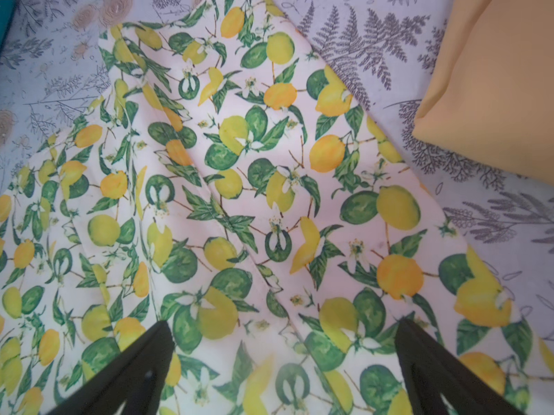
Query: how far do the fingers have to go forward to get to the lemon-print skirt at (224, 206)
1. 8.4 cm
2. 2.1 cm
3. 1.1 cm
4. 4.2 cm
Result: 1
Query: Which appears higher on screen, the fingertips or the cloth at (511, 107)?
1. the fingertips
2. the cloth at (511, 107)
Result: 2
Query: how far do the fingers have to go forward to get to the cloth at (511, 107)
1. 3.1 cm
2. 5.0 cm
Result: 2
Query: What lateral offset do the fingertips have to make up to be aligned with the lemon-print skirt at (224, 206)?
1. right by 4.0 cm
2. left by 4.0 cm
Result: 2
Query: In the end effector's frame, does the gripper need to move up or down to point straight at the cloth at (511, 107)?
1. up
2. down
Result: 1
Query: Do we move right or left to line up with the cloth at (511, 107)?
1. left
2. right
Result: 2
